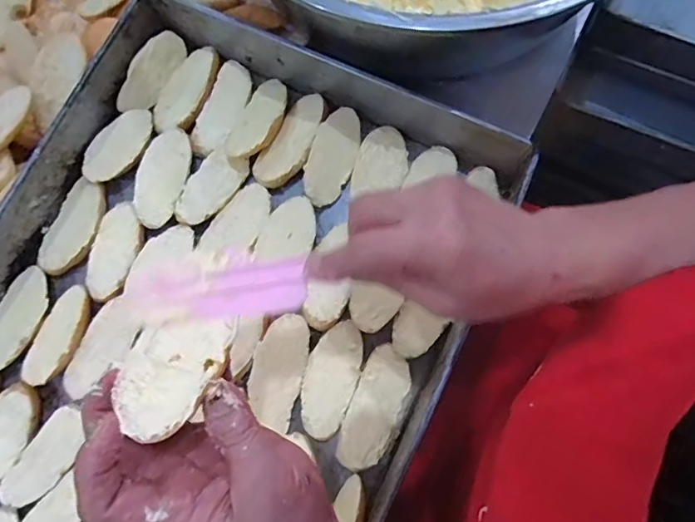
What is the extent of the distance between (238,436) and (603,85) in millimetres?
513

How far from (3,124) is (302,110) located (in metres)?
0.246

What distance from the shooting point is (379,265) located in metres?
0.256

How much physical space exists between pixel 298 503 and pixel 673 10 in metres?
0.570

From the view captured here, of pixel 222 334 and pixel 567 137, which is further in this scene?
pixel 567 137

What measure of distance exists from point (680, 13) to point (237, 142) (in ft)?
1.503

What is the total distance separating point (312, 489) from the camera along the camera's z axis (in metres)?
0.234

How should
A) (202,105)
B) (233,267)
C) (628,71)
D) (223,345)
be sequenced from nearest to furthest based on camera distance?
(223,345), (233,267), (202,105), (628,71)

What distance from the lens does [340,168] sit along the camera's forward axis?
43.2cm

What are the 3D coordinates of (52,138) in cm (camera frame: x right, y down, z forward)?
(-24.1, -10.0, 40.4)

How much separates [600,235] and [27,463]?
1.459 ft

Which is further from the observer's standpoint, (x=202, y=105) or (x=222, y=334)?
(x=202, y=105)

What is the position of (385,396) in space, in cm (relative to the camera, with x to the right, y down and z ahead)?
(3.0, 10.7, 38.9)

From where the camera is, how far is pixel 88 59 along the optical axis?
423mm

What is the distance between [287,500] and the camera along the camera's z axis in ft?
0.723

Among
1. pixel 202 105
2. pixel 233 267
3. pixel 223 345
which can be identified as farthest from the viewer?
pixel 202 105

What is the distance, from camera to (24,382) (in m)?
0.399

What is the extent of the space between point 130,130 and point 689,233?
0.428 m

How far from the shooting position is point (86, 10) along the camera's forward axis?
482 millimetres

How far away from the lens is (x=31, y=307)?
0.412 m

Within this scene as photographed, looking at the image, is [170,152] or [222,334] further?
[170,152]

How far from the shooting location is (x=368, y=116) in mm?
441

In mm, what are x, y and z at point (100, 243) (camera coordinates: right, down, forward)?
(-213, -15, 425)
